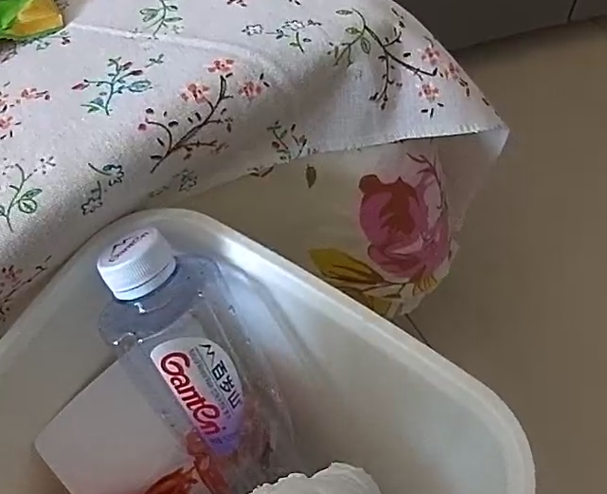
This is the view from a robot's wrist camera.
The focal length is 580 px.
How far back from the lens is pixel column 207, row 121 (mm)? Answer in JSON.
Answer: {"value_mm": 242}
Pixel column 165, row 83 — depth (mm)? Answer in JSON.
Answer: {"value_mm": 243}
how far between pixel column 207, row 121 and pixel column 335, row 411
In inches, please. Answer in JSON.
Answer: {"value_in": 6.0}
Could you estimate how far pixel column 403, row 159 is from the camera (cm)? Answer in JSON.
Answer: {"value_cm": 32.4}
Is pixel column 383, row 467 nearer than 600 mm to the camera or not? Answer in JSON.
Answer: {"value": true}
